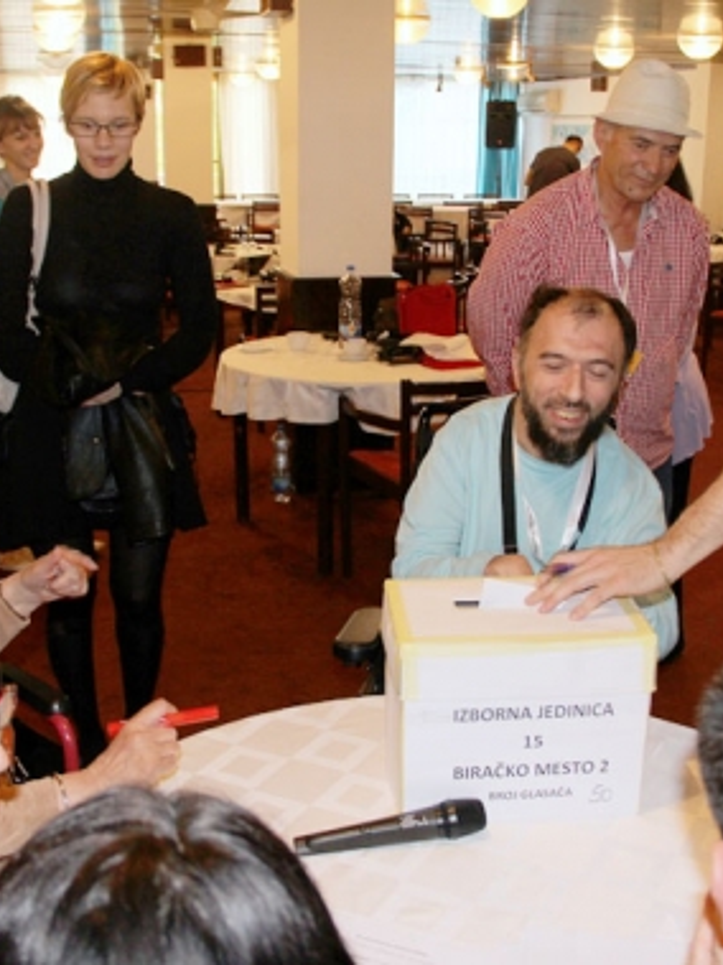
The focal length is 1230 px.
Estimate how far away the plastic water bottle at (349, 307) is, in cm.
581.4
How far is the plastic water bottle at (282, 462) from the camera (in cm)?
599.6
